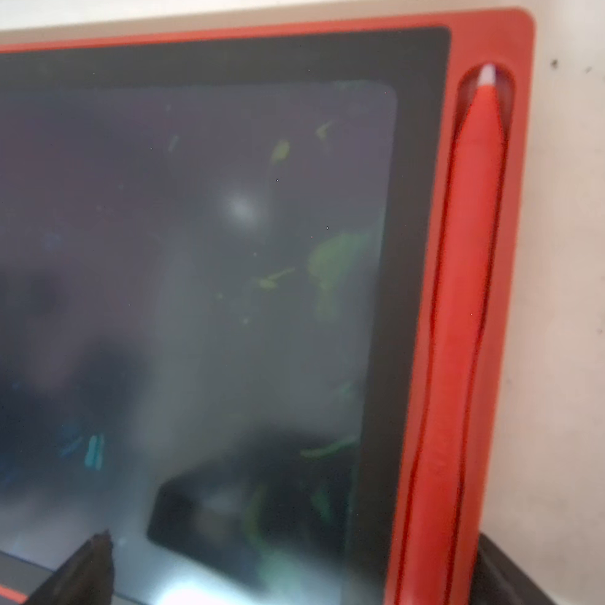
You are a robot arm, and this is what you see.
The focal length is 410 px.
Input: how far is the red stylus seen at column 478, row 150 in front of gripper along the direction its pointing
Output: 2.3 cm
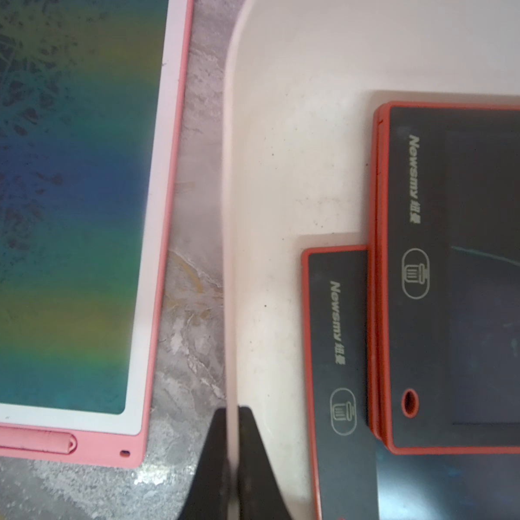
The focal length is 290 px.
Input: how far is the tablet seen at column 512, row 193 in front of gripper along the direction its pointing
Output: 7.0 cm
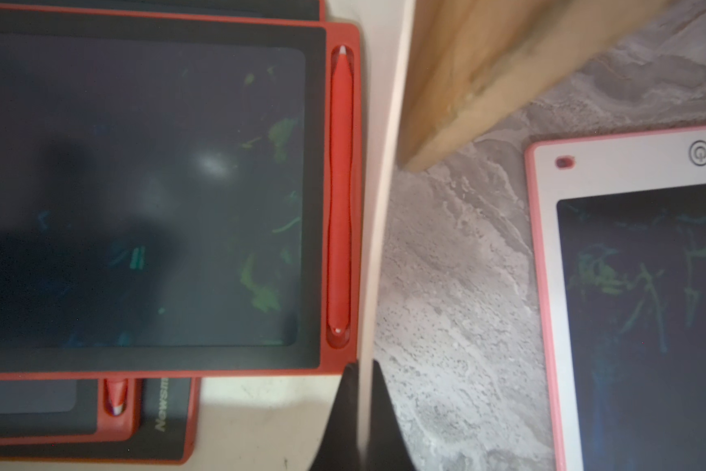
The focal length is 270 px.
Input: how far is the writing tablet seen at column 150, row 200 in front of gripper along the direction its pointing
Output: 4.1 cm
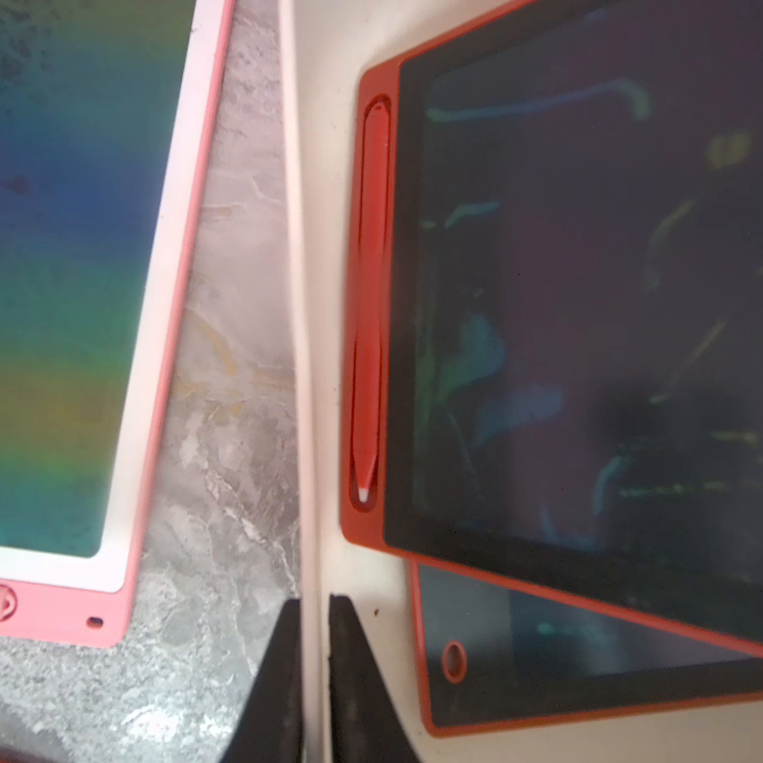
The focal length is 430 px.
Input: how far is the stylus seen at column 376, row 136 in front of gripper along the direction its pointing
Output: 8.2 cm
